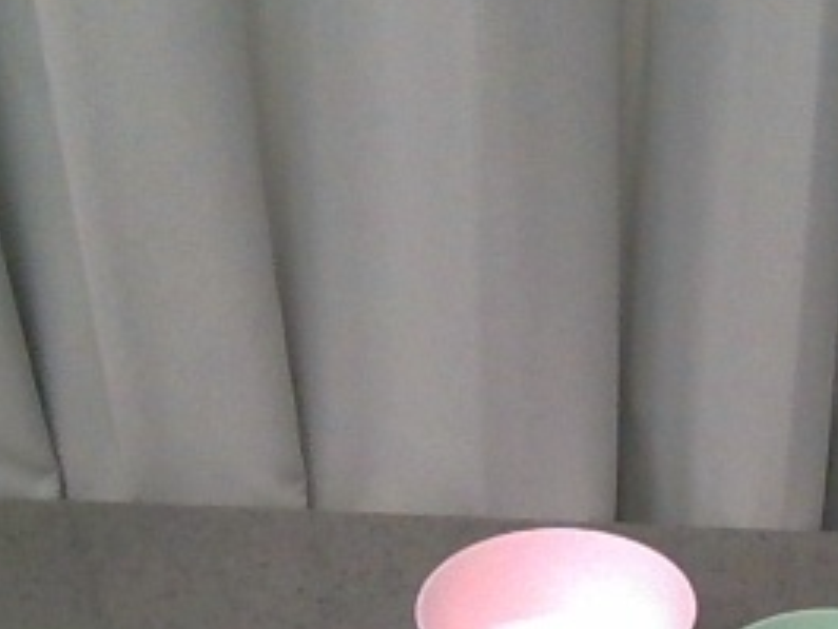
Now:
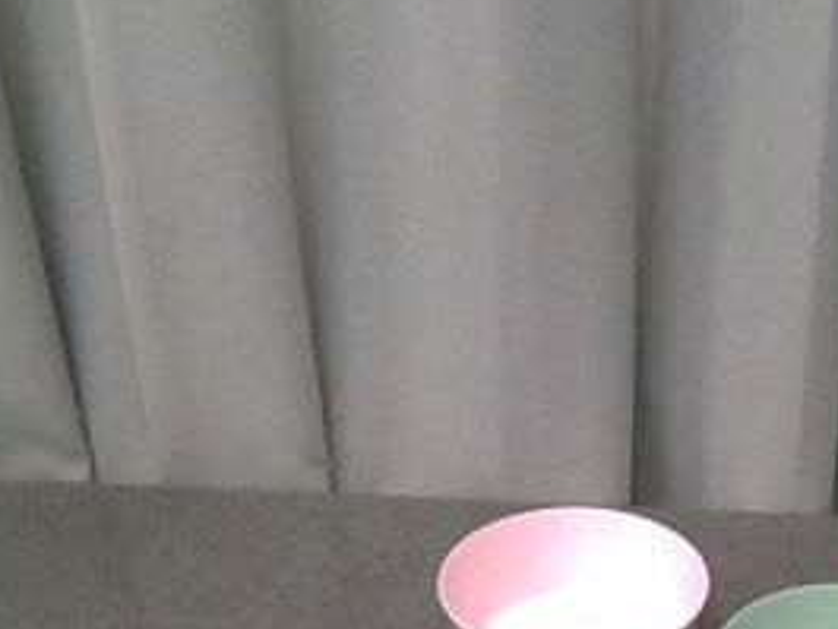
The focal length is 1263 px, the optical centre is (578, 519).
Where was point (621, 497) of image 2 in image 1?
[606, 513]
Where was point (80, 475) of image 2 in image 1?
[49, 492]
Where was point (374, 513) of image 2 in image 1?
[352, 531]
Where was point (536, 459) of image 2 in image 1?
[518, 475]
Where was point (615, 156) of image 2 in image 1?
[598, 164]
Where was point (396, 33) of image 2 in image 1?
[371, 38]
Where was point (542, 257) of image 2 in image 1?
[523, 269]
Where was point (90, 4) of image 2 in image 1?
[52, 9]
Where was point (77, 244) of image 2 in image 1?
[43, 256]
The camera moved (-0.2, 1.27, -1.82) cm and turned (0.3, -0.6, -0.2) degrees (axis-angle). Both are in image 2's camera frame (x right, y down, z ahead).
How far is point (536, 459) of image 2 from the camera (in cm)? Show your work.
Same point in image 1: (518, 475)
Lens distortion: small
With the camera's turn undone = (518, 475) rotated by (-0.3, 0.6, 0.2) degrees = (531, 481)
Disparity in y = 481 − 459 = 22 px
Pixels from centre = 481 − 519 = -38 px
Depth = (focal length × move down − pixels from centre × move ahead) ÷ disparity = (1263 × 1.27 − (-38) × (-1.82)) ÷ 22 = (1604.01 − 69.16) ÷ 22 = 1534.85 ÷ 22 = 69.8 cm
